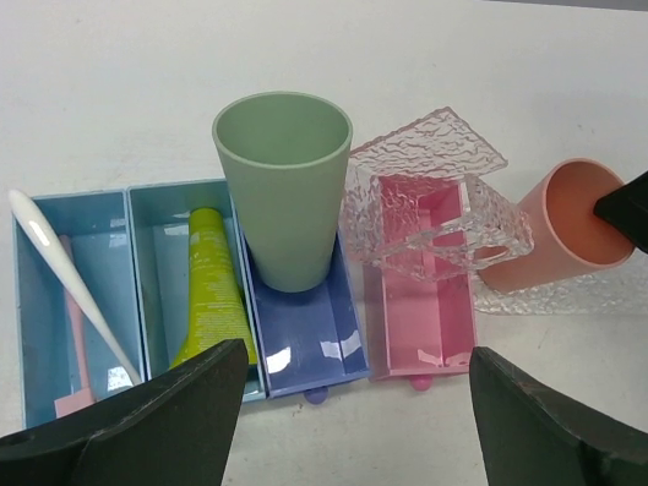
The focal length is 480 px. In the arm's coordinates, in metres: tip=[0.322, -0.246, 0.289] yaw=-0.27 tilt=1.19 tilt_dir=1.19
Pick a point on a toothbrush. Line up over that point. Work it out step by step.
Toothbrush: pixel (69, 263)
Where the gripper would land: (288, 408)
Gap right in the image ≈ -0.163 m
Gap up in the image ≈ 0.092 m
Image right, in the arm's axes = (cos(yaw), sin(yaw)) = (cos(-0.27), sin(-0.27)) = (0.964, -0.267)
Image up, in the arm's axes = (-sin(yaw), cos(yaw)) = (0.267, 0.964)
Move = gap right × image right + gap up × image up = -0.163 × (0.964, -0.267) + 0.092 × (0.267, 0.964) = (-0.133, 0.132) m
New position = tip + move = (0.322, -0.246) + (-0.133, 0.132) = (0.189, -0.114) m
Distance to move = √((-0.133)² + 0.132²) = 0.187 m
Lined up to begin with (within 0.02 m)? 0.187 ≥ 0.02, so no
